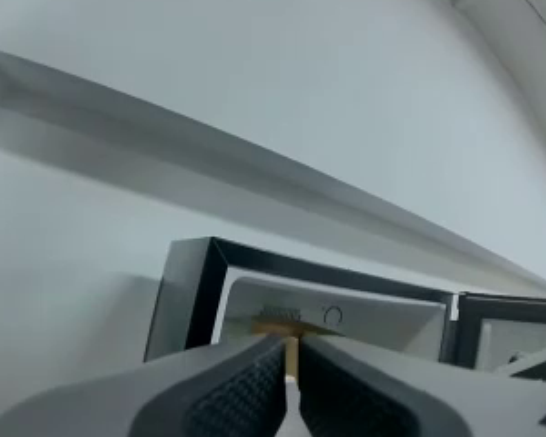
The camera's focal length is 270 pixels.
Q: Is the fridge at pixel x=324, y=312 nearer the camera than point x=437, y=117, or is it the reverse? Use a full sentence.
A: Between point x=437, y=117 and the fridge at pixel x=324, y=312, the nearer to the camera turns out to be the fridge at pixel x=324, y=312.
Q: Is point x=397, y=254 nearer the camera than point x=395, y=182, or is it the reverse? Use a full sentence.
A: Between point x=395, y=182 and point x=397, y=254, the nearer to the camera turns out to be point x=395, y=182.
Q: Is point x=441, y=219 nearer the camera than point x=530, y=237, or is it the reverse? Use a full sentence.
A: Between point x=530, y=237 and point x=441, y=219, the nearer to the camera turns out to be point x=441, y=219.
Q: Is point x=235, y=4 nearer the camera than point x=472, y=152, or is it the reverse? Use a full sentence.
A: Between point x=472, y=152 and point x=235, y=4, the nearer to the camera turns out to be point x=235, y=4.
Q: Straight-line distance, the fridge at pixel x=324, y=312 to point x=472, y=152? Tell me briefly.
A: Straight-line distance, the fridge at pixel x=324, y=312 to point x=472, y=152: 1.069 m.
